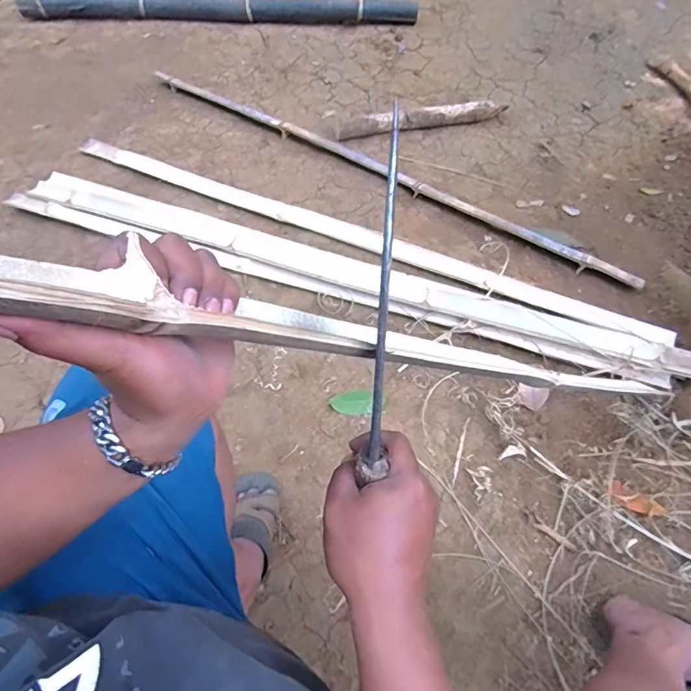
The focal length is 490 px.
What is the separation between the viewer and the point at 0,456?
304mm

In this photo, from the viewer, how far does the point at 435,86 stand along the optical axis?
1879 mm

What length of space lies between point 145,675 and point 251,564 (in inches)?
20.16

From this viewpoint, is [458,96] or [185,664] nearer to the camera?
[185,664]

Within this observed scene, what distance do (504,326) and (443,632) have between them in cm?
65.5

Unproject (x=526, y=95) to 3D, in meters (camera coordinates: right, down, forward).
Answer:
(0.676, -0.935, 1.817)

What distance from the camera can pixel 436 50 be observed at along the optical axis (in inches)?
79.17

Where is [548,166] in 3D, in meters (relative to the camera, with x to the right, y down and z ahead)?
(0.658, -0.580, 1.576)

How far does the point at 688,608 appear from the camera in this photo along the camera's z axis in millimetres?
816

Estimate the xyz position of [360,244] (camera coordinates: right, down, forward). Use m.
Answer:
(0.041, -0.270, 1.298)

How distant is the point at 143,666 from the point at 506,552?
0.73 meters

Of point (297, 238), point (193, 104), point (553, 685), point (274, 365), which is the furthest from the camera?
point (193, 104)

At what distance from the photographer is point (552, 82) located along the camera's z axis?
1859 mm

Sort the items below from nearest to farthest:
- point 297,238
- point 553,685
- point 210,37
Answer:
point 553,685
point 297,238
point 210,37

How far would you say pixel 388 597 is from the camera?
0.31 meters

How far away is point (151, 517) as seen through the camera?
42.9 cm

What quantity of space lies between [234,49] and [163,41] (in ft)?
1.19

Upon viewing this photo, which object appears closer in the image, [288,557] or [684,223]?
[288,557]

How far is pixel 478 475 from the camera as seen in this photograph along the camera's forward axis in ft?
3.08

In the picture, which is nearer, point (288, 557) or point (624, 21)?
point (288, 557)

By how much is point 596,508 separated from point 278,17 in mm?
2251

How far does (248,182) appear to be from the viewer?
4.890 ft

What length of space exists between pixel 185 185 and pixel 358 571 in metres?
1.41
